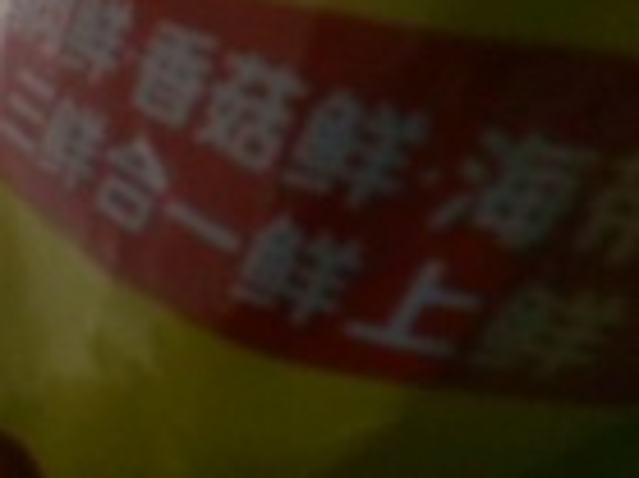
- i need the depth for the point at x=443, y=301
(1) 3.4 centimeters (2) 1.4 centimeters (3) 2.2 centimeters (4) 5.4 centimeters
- 4
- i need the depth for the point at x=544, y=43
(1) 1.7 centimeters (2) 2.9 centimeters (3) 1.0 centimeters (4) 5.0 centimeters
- 4
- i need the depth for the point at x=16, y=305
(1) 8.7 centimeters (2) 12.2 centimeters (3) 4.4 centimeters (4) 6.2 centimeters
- 4
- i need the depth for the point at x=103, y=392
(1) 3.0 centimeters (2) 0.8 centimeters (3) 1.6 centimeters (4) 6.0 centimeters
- 4
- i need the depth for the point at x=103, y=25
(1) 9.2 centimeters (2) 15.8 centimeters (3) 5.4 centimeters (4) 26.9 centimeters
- 3
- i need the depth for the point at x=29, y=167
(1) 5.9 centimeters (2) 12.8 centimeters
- 1
